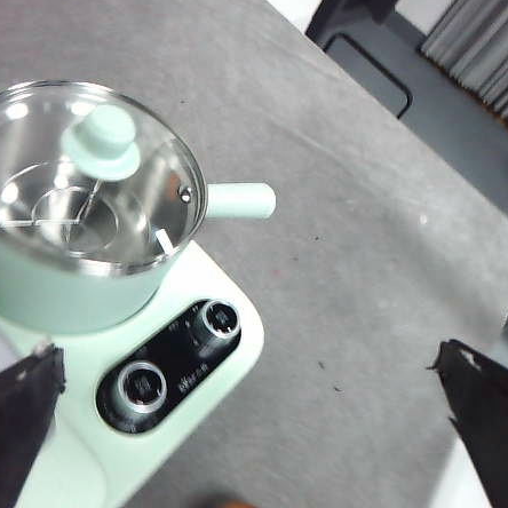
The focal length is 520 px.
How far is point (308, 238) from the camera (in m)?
0.62
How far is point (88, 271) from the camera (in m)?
0.31
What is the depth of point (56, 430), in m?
0.30
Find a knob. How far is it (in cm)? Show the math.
Pixel: (216, 327)
Edges: (198, 342), (233, 307)
Size in the image = √((233 - 198)² + (342 - 307)²) = 49 px
Physical size ≈ 4.0 cm
Depth = focal length · physical size / size in the image = 520 · 4.0 / 49 = 42.4 cm
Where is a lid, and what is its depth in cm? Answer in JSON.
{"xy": [72, 171], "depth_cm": 32.7}
